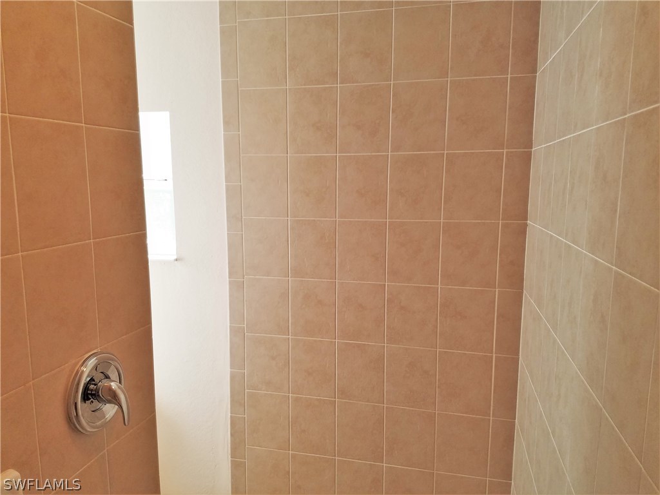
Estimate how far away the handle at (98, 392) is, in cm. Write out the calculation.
Endpoints: (97, 351), (97, 431)
Physical size ≈ 18.3 cm
Size in the image = 431 − 351 = 80 px
Focal length ≈ 500 px
Distance from the camera = focal length × physical size / size in the image = 500 × 18.3 / 80 = 114.4 cm
